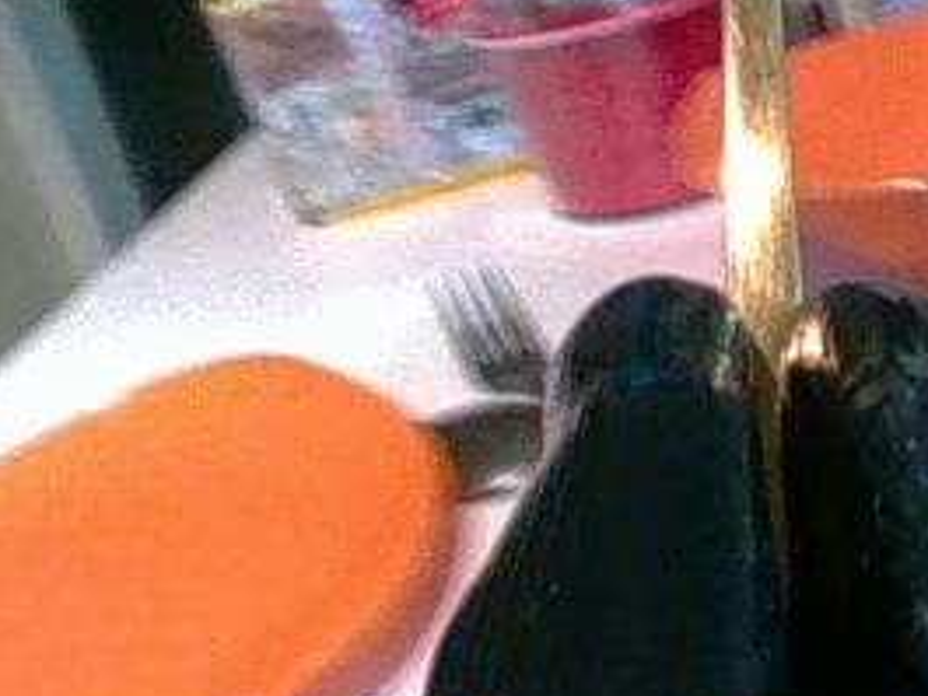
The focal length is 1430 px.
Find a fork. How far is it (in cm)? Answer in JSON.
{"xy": [492, 330], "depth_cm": 46.2}
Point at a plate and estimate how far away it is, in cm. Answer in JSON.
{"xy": [148, 599], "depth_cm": 35.8}
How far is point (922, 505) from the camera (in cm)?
6.7
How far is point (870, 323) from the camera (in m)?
0.087
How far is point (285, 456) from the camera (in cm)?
40.6
